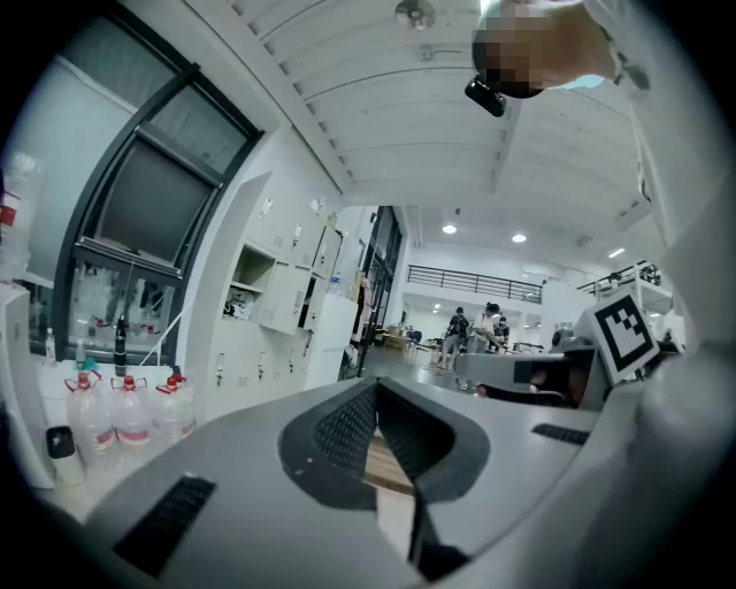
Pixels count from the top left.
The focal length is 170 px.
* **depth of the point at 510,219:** 3.89 m
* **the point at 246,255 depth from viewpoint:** 1.14 m
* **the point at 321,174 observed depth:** 1.74 m
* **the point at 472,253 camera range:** 5.25 m
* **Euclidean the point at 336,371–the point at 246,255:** 1.41 m
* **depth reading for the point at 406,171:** 1.79 m
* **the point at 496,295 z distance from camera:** 4.78 m
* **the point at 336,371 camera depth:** 1.78 m
